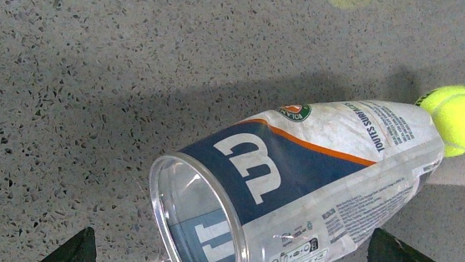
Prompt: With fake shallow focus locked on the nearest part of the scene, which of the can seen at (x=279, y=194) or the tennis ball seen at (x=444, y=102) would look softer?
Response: the tennis ball

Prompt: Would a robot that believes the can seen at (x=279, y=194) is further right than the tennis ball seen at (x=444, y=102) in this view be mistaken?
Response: yes

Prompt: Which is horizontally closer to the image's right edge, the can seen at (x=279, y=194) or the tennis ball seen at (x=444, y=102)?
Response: the tennis ball

